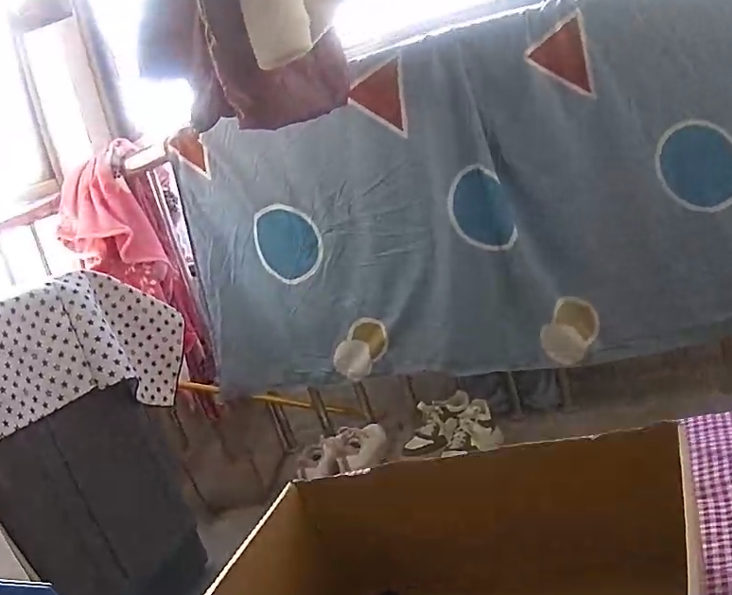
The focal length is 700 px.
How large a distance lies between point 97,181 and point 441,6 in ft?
3.50

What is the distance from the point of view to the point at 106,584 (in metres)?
1.26

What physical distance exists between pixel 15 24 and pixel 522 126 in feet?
4.24

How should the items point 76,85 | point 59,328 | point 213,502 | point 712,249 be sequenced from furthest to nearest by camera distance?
1. point 76,85
2. point 213,502
3. point 712,249
4. point 59,328

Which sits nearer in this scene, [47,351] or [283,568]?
[283,568]

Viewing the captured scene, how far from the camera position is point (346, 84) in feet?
4.95

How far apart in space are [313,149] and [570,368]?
2.743ft

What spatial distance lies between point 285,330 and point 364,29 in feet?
2.74

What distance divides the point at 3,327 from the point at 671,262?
139.6cm

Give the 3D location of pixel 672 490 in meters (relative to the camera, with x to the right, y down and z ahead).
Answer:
(0.200, 0.122, 0.417)

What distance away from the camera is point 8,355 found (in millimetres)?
1182

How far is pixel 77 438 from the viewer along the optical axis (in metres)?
1.28

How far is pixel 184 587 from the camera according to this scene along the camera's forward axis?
145.3 cm

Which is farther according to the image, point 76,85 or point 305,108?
point 76,85

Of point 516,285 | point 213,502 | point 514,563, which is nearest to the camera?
point 514,563

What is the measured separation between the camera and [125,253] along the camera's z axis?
76.27 inches

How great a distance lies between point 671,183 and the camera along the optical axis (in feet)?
4.77

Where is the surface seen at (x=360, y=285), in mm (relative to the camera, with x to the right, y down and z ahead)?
(-14, -32, 1807)

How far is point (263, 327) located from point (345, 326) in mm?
243

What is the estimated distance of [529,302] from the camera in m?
1.65

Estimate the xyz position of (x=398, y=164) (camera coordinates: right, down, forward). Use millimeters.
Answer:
(72, -321, 1680)

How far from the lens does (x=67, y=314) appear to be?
1.32m

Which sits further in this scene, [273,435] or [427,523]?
[273,435]
